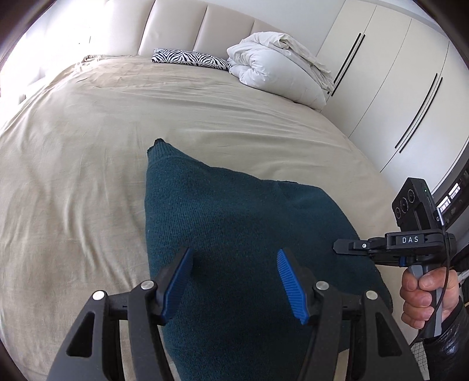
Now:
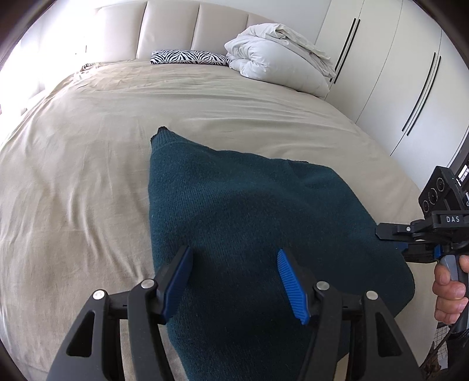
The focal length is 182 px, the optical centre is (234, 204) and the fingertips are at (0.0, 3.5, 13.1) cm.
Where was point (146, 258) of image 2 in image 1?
[141, 272]
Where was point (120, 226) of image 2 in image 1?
[116, 239]
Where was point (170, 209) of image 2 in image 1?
[166, 224]
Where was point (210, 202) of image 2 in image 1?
[205, 220]
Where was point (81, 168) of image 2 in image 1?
[78, 173]
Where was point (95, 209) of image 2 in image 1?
[91, 219]
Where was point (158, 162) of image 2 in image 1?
[155, 176]
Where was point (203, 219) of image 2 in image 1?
[198, 235]
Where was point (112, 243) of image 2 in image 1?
[108, 255]
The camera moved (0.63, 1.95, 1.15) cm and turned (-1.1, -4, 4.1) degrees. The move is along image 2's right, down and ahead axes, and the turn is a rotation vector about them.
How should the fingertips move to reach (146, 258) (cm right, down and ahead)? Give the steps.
Match in image 1: (141, 272)
Lens distortion: too large to triangulate
Estimated depth ≈ 14.7 cm
Right of the camera ≈ -8.1 cm
Down from the camera ≈ 5.0 cm
Offset = (right, down, depth) - fingertips = (-8.1, 5.0, 14.7) - (0.0, 3.5, 13.1) = (-8.1, 1.5, 1.6) cm
Between the fingers? no
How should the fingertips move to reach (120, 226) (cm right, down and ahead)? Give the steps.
Match in image 1: (116, 239)
Lens distortion: too large to triangulate
Estimated depth ≈ 15.7 cm
Right of the camera ≈ -11.6 cm
Down from the camera ≈ 2.3 cm
Offset = (right, down, depth) - fingertips = (-11.6, 2.3, 15.7) - (0.0, 3.5, 13.1) = (-11.6, -1.2, 2.6) cm
Between the fingers? no
